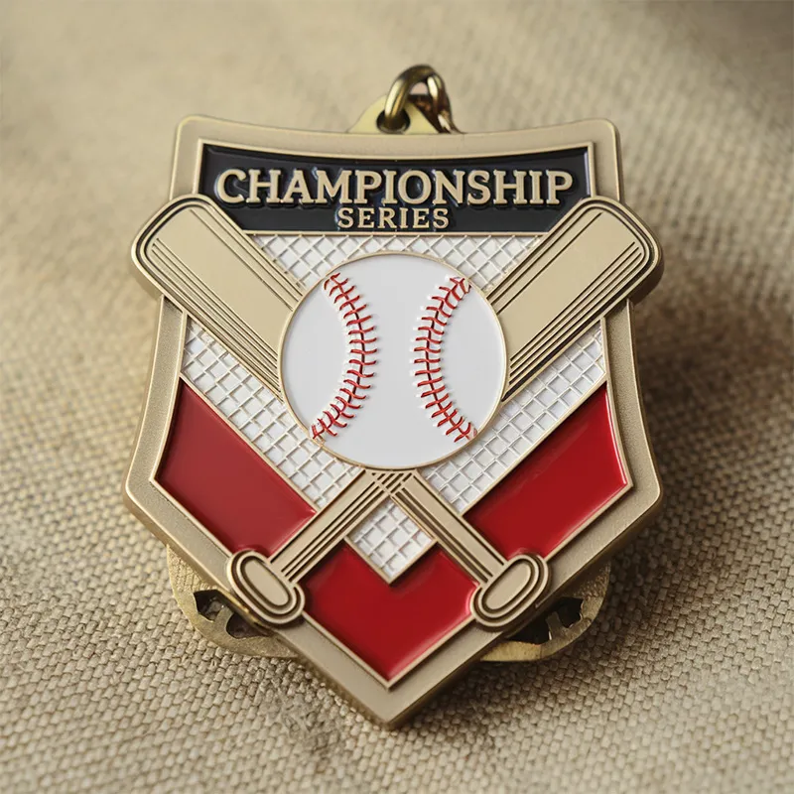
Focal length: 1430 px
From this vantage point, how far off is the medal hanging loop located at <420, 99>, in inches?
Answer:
7.1
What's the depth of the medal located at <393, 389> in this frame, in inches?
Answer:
6.2
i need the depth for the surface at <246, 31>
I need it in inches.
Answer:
8.8
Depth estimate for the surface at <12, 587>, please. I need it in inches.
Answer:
6.4
